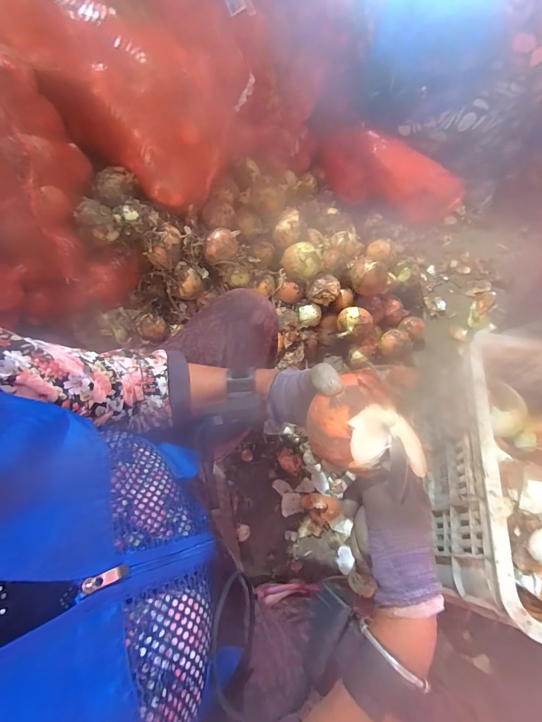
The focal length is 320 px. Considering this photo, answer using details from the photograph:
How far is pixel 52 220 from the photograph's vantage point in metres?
0.585

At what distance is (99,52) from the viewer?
552 millimetres

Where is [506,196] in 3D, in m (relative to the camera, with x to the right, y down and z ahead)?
(0.910, -0.635, 1.218)

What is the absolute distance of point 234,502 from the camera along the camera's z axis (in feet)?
2.359

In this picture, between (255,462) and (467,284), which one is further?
(467,284)

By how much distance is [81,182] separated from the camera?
0.607 metres

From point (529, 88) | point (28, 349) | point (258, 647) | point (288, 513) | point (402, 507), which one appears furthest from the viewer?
point (529, 88)

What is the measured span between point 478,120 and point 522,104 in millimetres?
138

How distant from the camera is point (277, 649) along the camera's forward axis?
32.5 cm

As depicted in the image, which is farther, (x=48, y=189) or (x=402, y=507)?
(x=48, y=189)

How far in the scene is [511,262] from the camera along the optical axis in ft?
3.644

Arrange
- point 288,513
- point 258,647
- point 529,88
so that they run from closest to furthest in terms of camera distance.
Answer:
1. point 258,647
2. point 288,513
3. point 529,88

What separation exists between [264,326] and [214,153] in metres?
0.487

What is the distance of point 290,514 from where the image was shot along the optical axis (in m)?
0.724

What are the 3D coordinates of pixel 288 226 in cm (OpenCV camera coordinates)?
(4.3, -33.6, 78.6)

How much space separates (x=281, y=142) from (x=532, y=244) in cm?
97.5

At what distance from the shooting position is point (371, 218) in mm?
1228

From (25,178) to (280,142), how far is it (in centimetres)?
84.7

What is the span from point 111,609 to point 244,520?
545 millimetres

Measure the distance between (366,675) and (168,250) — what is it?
747 mm

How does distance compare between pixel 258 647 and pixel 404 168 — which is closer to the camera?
pixel 258 647

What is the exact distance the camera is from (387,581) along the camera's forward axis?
0.265 meters

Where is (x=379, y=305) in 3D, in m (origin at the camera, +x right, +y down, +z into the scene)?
(0.294, -0.151, 0.857)
